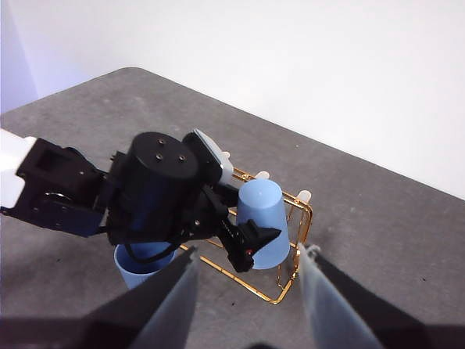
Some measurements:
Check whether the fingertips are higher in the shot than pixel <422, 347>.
Yes.

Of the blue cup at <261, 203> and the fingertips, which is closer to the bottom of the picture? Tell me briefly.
The fingertips are closer to the bottom edge than the blue cup at <261, 203>.

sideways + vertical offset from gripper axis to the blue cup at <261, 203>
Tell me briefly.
Shift 0.6 centimeters to the right and 7.2 centimeters down.

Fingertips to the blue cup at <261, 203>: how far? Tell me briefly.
Estimated at 22.2 centimeters.

